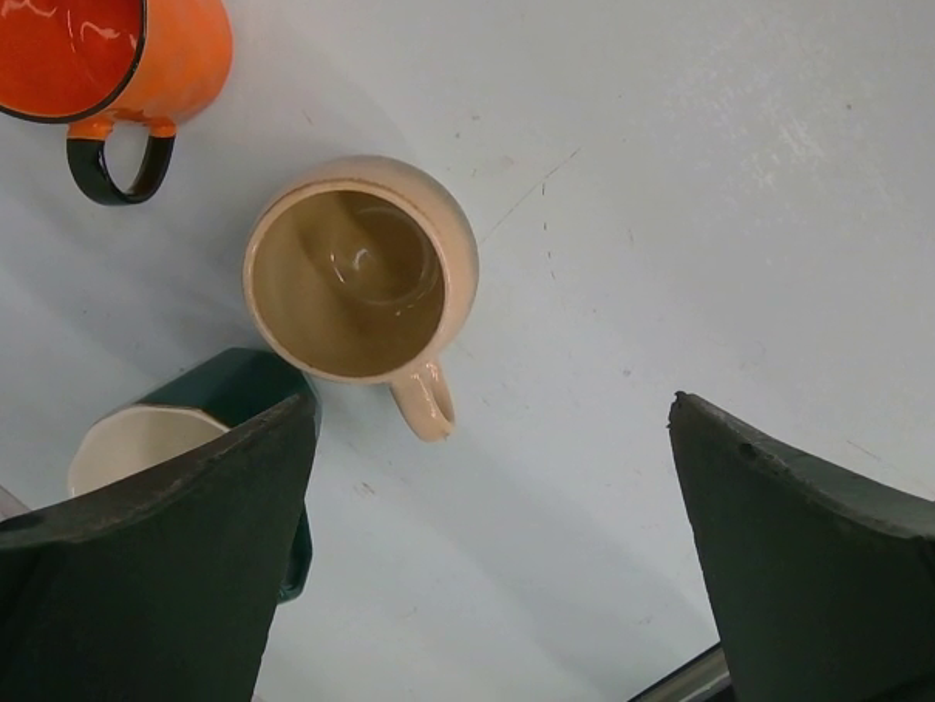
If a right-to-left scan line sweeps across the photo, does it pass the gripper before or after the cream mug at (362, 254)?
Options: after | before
before
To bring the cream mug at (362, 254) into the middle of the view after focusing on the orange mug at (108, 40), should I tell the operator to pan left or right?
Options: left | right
right
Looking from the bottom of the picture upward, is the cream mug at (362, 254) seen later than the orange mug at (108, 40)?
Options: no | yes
no
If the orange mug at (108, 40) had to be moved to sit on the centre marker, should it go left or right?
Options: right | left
right
